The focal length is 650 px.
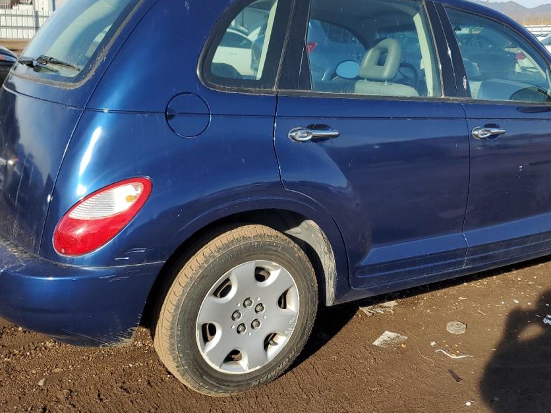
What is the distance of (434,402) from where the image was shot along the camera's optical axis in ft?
9.89

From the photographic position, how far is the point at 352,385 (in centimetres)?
314

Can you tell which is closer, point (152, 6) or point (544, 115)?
point (152, 6)

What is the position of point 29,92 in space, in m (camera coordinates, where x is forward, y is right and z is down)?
(2.98, -1.11, -0.51)

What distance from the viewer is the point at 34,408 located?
9.48 ft

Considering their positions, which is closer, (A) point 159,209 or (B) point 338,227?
(A) point 159,209

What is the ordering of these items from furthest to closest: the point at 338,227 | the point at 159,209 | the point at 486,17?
the point at 486,17
the point at 338,227
the point at 159,209

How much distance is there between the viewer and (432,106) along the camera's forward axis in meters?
3.32

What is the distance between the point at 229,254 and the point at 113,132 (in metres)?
0.68

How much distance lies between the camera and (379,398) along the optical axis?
3048 mm

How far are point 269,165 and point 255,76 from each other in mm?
401

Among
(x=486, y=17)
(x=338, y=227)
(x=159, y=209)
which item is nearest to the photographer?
(x=159, y=209)

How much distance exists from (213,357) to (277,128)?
103 cm

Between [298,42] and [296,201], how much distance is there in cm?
74

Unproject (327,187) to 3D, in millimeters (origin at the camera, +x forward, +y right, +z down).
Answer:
(2949, 235, -87)

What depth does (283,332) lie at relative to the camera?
3.03 meters

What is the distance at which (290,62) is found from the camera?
9.66 ft

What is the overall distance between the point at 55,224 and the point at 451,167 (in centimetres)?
195

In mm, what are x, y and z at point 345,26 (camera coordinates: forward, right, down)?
(3211, 348, -893)

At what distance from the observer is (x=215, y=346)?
285 cm

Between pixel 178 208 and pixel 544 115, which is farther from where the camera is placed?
pixel 544 115

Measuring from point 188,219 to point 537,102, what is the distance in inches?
92.0

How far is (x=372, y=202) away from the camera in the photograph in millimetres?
3128
